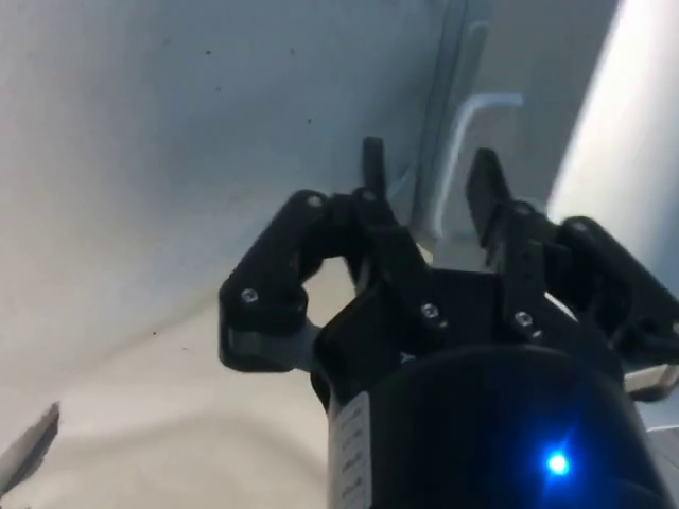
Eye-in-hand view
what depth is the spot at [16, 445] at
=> ~19.9 inches
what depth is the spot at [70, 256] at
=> ~17.9 inches
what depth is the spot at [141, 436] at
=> ~22.4 inches
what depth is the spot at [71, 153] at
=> ~16.6 inches
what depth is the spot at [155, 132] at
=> ~17.5 inches
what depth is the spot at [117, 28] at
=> ~15.8 inches
